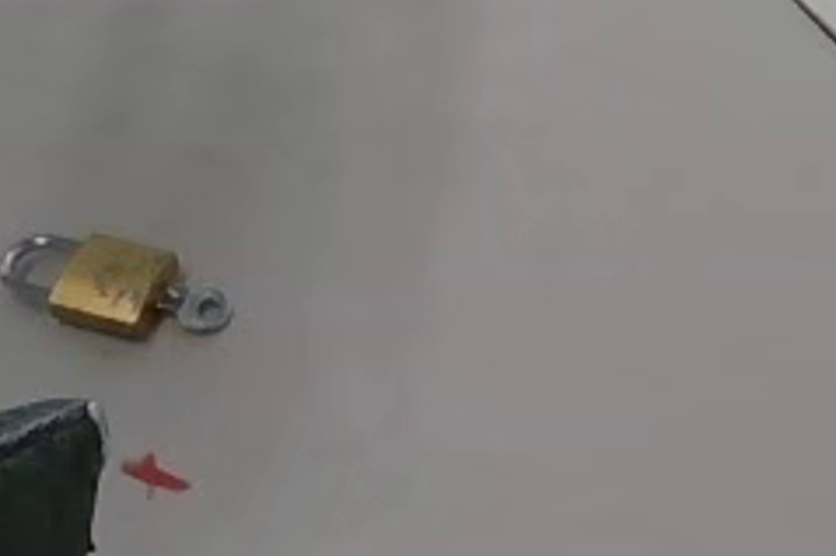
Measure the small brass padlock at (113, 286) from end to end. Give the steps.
Real size ~ 5.7 cm
Edge pixels: (5, 259), (229, 315)
Apparent size = sqrt((229 - 5)**2 + (315 - 259)**2) = 231 px
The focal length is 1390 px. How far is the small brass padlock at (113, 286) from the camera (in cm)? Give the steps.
Distance = focal length * real size / apparent size = 1390 * 5.7 / 231 = 34.3 cm
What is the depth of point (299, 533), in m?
0.284
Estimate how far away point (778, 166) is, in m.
0.359
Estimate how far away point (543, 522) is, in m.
0.286
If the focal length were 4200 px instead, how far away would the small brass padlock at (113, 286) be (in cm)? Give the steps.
Distance = focal length * real size / apparent size = 4200 * 5.7 / 231 = 103.6 cm
